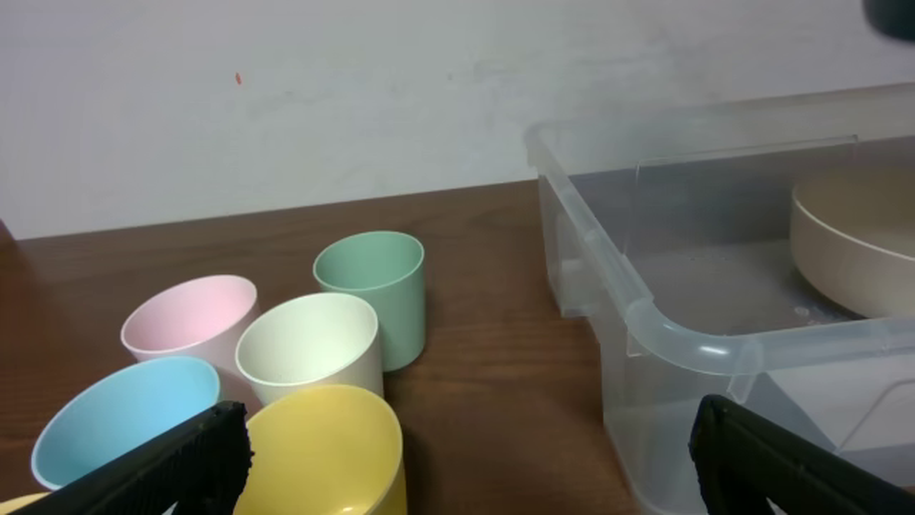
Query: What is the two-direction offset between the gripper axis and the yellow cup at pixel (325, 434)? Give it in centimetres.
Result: To line the gripper up with the yellow cup at pixel (325, 434) in its own frame, it should move 6.6 cm left and 10.5 cm down.
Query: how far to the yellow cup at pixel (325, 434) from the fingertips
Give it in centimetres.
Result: Around 15.6 cm to the yellow cup at pixel (325, 434).
